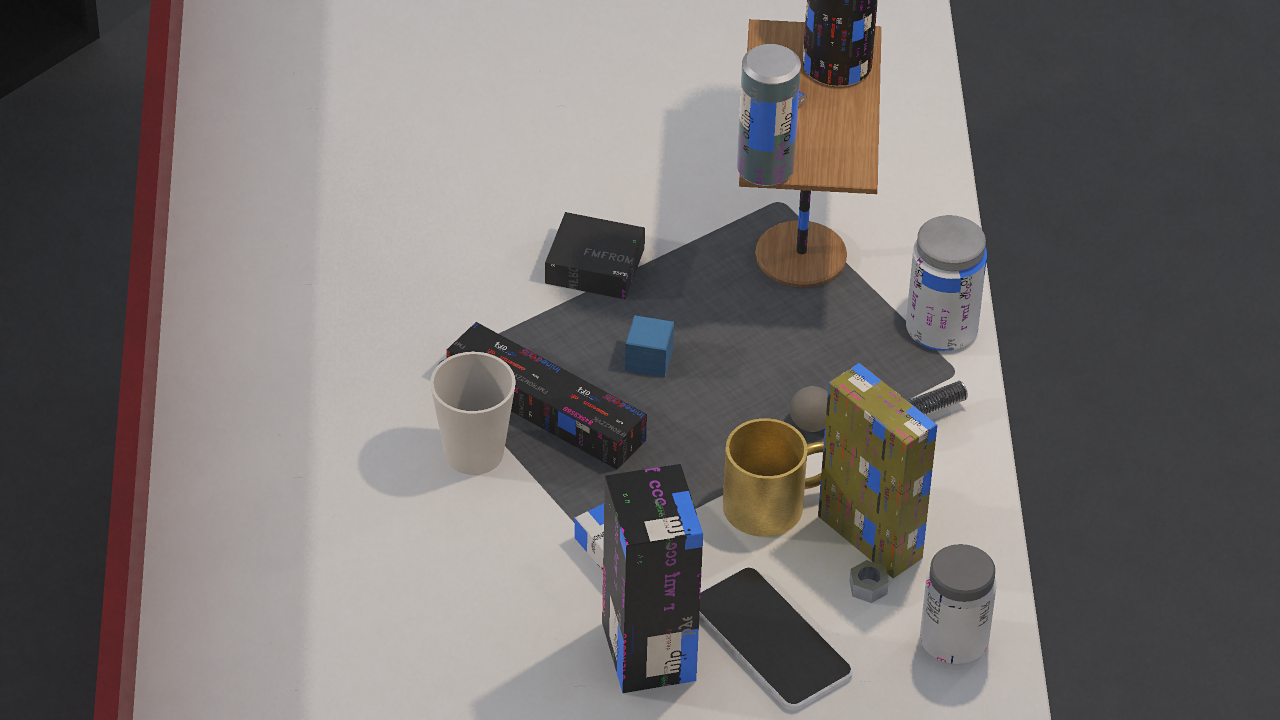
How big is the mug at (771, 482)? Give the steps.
Real size ≈ 10.6 cm
Endpoints: (767, 536), (776, 420)
Size in pixels = √((776 − 767)² + (536 − 420)²) = 116 px
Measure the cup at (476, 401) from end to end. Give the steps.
Real size ≈ 11.2 cm
Endpoints: (466, 352), (490, 470)
Size in pixels = √((490 − 466)² + (470 − 352)²) = 120 px
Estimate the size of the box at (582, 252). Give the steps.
Real size ≈ 8.7 cm
Endpoints: (551, 246), (638, 264)
Size in pixels = √((638 − 551)² + (264 − 246)²) = 89 px
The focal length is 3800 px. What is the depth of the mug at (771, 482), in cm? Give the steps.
Depth = focal length × real size / size in pixels = 3800 × 10.6 / 116 = 347.2 cm
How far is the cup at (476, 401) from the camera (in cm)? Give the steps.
Depth = focal length × real size / size in pixels = 3800 × 11.2 / 120 = 354.7 cm
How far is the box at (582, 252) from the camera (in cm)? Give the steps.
Depth = focal length × real size / size in pixels = 3800 × 8.7 / 89 = 371.5 cm
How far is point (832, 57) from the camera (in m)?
3.56
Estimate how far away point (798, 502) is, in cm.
345.6
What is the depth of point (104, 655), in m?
3.22
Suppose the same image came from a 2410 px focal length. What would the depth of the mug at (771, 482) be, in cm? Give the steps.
Depth = focal length × real size / size in pixels = 2410 × 10.6 / 116 = 220.2 cm
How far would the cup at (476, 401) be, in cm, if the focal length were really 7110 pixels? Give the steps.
Depth = focal length × real size / size in pixels = 7110 × 11.2 / 120 = 663.6 cm
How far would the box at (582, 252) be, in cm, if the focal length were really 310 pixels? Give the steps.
Depth = focal length × real size / size in pixels = 310 × 8.7 / 89 = 30.3 cm
